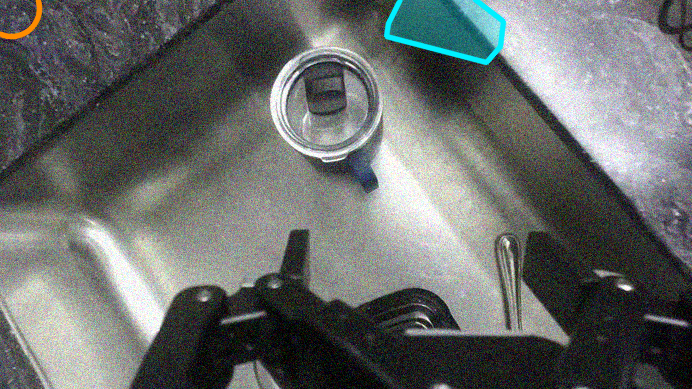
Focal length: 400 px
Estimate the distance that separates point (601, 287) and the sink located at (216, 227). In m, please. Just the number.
0.375

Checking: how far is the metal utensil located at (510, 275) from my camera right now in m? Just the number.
0.372

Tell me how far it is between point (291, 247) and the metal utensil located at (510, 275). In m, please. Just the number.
0.295

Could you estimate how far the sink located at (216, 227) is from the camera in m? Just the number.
0.424

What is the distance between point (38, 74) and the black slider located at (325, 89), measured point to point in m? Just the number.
0.227

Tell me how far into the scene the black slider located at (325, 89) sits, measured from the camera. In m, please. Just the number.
0.350

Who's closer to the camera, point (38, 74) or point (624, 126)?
point (624, 126)

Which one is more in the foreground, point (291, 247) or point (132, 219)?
point (291, 247)

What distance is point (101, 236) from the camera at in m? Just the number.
0.422

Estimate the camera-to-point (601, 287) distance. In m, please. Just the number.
0.115

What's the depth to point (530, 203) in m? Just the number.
0.370

